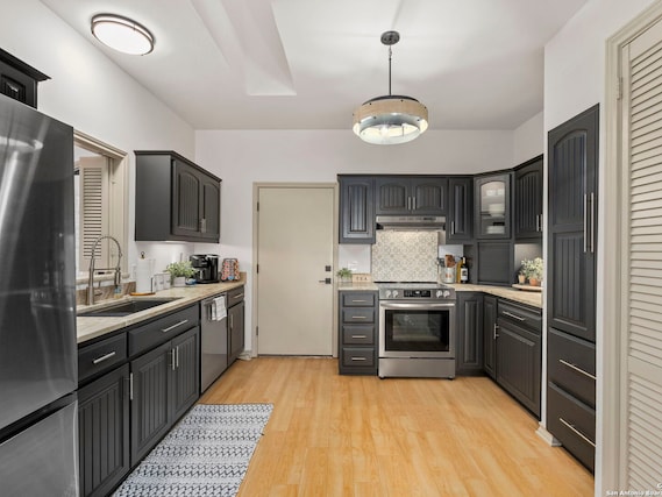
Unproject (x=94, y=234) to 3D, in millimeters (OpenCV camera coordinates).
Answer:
(-1798, -106, 2674)

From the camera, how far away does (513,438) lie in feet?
7.83

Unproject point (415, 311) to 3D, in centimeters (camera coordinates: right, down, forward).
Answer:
(86, 63, 352)

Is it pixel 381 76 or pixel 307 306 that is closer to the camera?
pixel 381 76

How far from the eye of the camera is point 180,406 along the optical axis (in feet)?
8.26

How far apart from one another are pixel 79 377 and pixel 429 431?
2163 mm

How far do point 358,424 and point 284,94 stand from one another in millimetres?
2894

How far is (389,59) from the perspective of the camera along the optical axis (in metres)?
2.62

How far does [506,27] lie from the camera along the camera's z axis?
2254 millimetres

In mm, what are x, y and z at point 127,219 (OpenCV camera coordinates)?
(-1684, -240, 2903)

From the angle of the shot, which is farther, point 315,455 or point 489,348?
point 489,348

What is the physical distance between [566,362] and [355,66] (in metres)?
2.56

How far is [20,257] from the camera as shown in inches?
44.4

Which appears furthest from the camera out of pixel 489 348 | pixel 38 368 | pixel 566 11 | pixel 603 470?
pixel 489 348

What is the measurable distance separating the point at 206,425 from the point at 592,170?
3002 millimetres

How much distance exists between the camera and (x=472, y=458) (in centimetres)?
216

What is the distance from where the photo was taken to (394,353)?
11.5 feet

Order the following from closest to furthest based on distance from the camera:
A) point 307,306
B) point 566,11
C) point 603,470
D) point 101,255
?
point 603,470
point 566,11
point 101,255
point 307,306

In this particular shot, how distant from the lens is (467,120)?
3892mm

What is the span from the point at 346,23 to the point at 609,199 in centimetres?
183

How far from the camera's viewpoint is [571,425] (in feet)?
6.91

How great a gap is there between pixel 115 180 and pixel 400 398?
3016mm
